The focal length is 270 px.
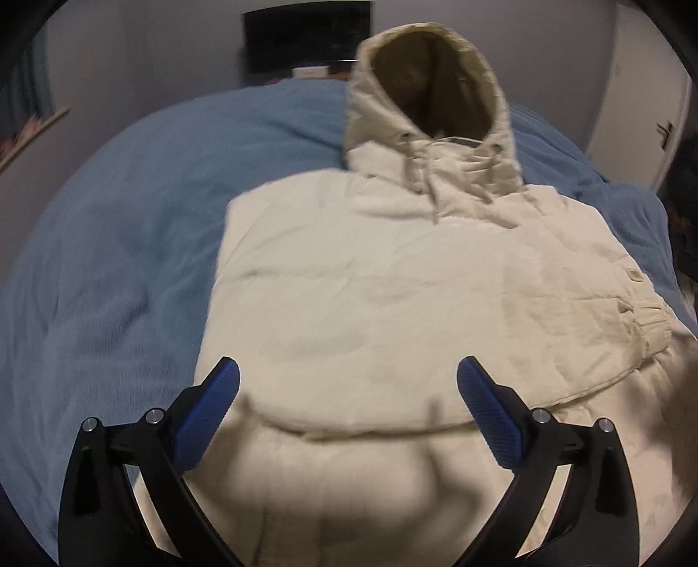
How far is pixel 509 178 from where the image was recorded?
0.307 metres

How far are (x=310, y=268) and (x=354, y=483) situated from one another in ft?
0.472

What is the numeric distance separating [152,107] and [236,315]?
2185mm

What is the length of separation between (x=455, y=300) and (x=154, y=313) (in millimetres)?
264

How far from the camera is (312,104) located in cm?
53.0

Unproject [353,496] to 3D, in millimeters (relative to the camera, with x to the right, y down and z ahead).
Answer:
(2, 110, 109)

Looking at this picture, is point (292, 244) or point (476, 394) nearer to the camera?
point (476, 394)

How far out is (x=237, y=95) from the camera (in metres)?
0.642

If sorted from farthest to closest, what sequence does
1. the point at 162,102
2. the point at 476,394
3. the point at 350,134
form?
1. the point at 162,102
2. the point at 350,134
3. the point at 476,394

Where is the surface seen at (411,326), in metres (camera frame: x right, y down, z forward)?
(0.038, 0.024, 0.159)

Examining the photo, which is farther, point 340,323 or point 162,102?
point 162,102

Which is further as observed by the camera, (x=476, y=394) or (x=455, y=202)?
(x=455, y=202)

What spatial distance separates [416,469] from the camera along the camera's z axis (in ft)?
0.410

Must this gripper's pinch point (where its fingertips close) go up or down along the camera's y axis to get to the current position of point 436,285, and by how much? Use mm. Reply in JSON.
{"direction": "up", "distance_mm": 36}

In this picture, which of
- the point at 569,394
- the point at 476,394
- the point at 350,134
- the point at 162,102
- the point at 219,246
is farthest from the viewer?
the point at 162,102

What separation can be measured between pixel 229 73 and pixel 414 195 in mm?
1729

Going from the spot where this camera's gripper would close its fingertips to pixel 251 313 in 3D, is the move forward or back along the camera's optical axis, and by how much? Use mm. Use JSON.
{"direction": "forward", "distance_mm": 35}

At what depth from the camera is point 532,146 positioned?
17.72 inches

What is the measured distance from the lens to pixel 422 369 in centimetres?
14.3

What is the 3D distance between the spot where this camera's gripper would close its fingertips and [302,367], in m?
0.031

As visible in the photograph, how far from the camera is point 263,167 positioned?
363 mm

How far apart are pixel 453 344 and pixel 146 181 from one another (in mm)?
516

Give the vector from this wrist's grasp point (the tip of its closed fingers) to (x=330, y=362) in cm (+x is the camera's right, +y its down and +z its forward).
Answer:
(-1.0, 0.7, 1.6)

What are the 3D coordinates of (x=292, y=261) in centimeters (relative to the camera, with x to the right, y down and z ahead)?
(-4.3, -1.9, 19.9)

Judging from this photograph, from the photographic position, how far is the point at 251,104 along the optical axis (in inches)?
22.01

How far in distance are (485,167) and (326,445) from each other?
1.151 feet

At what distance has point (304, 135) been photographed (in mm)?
434
